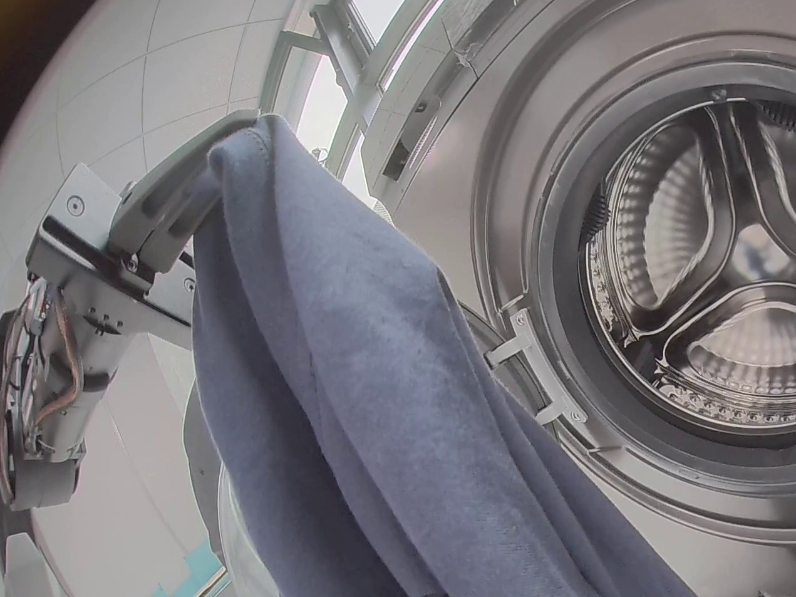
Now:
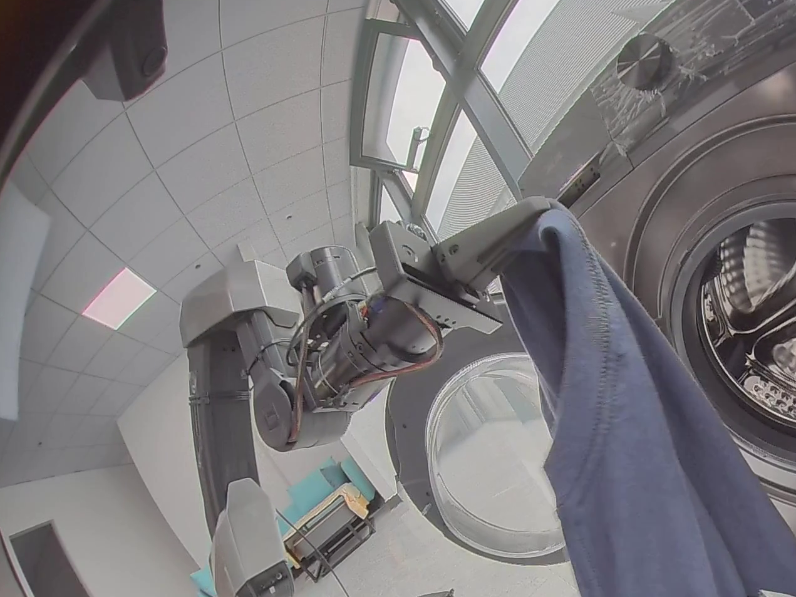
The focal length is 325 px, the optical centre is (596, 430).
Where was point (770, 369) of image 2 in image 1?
[685, 374]
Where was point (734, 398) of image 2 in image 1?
[643, 402]
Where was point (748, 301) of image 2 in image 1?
[651, 292]
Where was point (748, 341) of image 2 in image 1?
[656, 343]
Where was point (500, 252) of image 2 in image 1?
moved
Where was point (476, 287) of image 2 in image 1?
moved
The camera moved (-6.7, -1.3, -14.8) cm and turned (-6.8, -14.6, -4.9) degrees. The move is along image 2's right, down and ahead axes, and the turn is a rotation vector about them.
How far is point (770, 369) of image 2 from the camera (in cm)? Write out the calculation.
Same point in image 1: (685, 374)
Lens distortion: too large to triangulate
Depth by eye ≈ 62.8 cm
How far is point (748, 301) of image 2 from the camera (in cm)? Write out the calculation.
Same point in image 1: (651, 292)
Lens distortion: too large to triangulate
Depth by eye ≈ 60.3 cm
